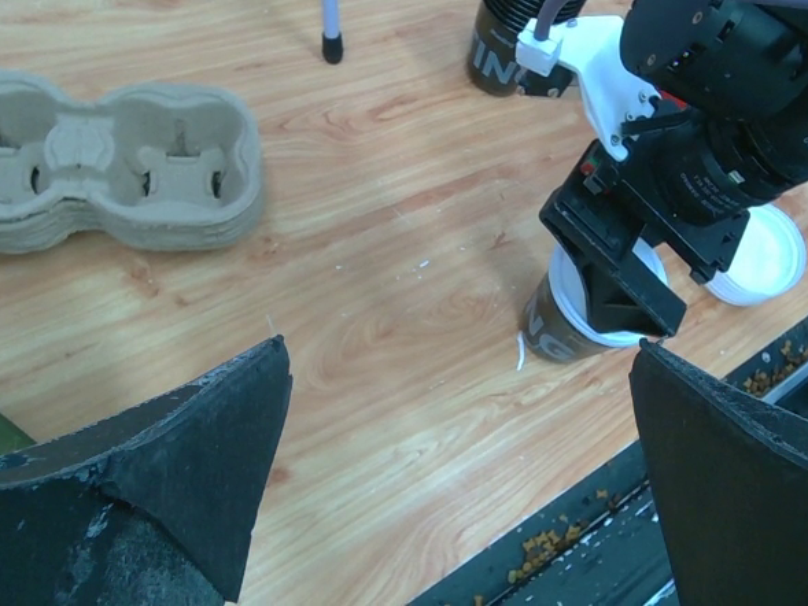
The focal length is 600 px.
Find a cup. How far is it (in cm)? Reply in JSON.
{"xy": [509, 8], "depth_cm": 49.0}
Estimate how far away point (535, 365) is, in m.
0.49
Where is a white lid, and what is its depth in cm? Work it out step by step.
Pixel: (768, 263)
Opposite edges: (739, 305), (791, 218)
Apparent span = sqrt((791 - 739)^2 + (305 - 218)^2) = 101 px
Physical span ≈ 9.9 cm
Depth = focal length * physical span / apparent span = 600 * 9.9 / 101 = 58.8 cm
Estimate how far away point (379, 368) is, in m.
0.45
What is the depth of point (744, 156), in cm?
26.1
